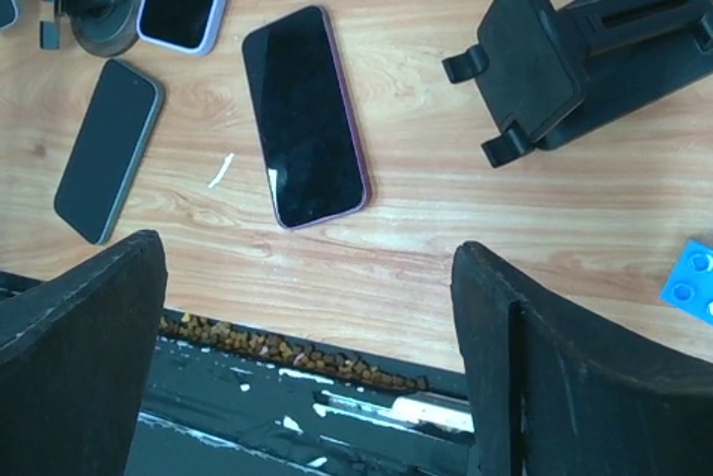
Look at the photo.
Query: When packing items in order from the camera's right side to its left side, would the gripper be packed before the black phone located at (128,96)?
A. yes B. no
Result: A.
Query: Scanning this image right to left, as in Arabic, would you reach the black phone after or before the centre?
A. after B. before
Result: A.
